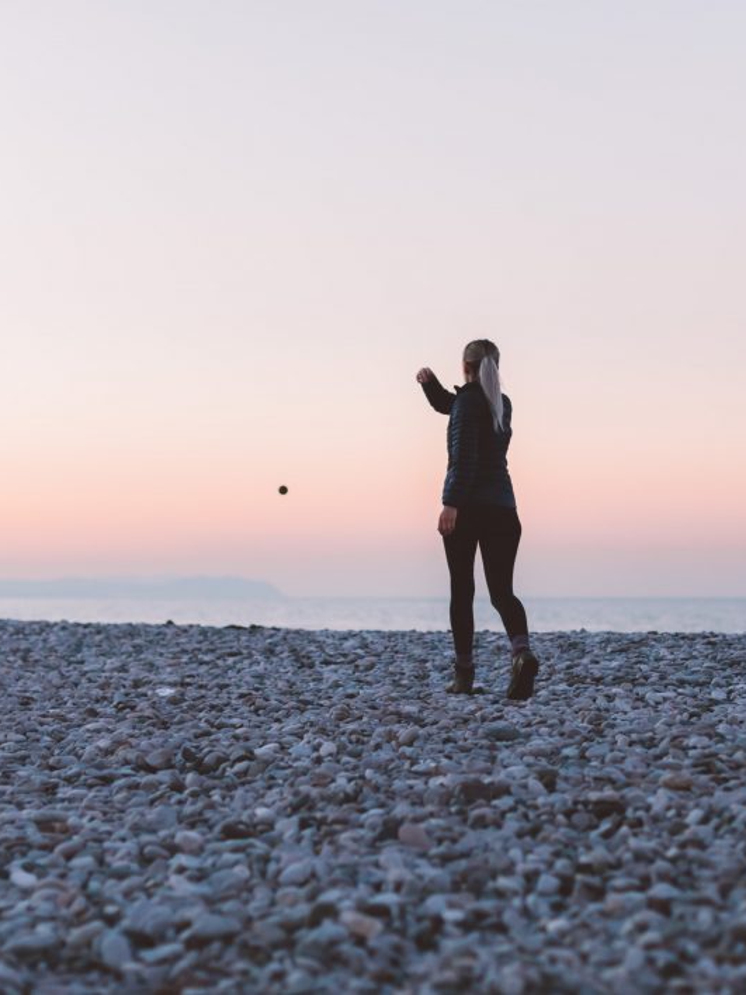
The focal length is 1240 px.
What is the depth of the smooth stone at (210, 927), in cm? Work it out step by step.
Opposite edges: (186, 931), (240, 923)
Actual size ≈ 23.9 cm
Apparent size = √((240 − 186)² + (931 − 923)²) = 55 px
Depth = focal length × actual size / apparent size = 1240 × 23.9 / 55 = 538.8 cm
